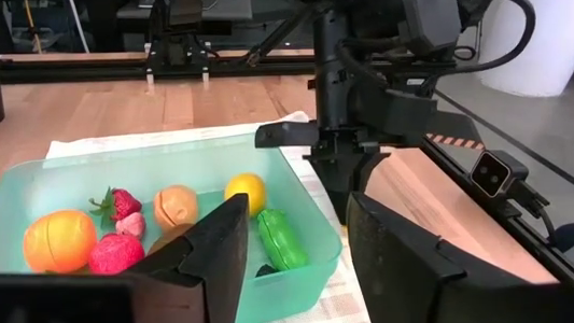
> The gripper is over the strawberry @ 120,204 and must go to the green pod. Which way across the image should it move, left or right?
(A) right (B) left
(A)
> A graduated filter darkens the photo progressively toward its top edge. Which of the green pod or the lemon gets darkened more?
(A) the lemon (B) the green pod
(A)
> Which way should the wrist shift in the image, left or right, to go from hovering above the strawberry @ 120,204 to hovering above the green pod?
(A) left (B) right
(B)
> If objects in the photo were listed from top to bottom, which of the green pod or the lemon would come later?
(A) the green pod (B) the lemon
(A)
